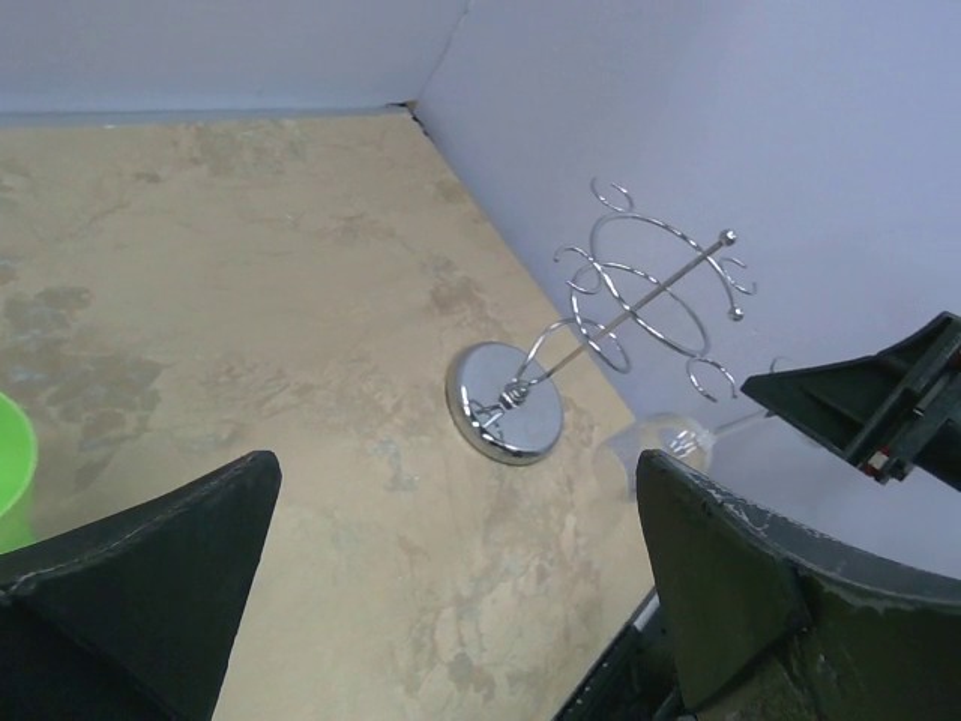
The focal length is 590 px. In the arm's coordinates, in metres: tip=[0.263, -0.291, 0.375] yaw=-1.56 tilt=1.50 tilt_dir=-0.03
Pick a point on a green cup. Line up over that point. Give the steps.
Green cup: at (18, 439)
Where the gripper would land: (207, 683)
Error right in the image ~ -0.131 m
Error up in the image ~ 0.070 m
Image right, in the arm's axes = (cos(yaw), sin(yaw)) = (cos(-1.56), sin(-1.56)) = (0.011, -1.000)
Image up, in the arm's axes = (-sin(yaw), cos(yaw)) = (1.000, 0.011)
Move = error right * image right + error up * image up = -0.131 * (0.011, -1.000) + 0.070 * (1.000, 0.011) = (0.069, 0.132) m
Goal = tip + move = (0.263, -0.291) + (0.069, 0.132) = (0.332, -0.159) m
Distance to move = sqrt(0.069**2 + 0.132**2) = 0.149 m
Already lined up (within 0.02 m)? 0.149 >= 0.02, so no
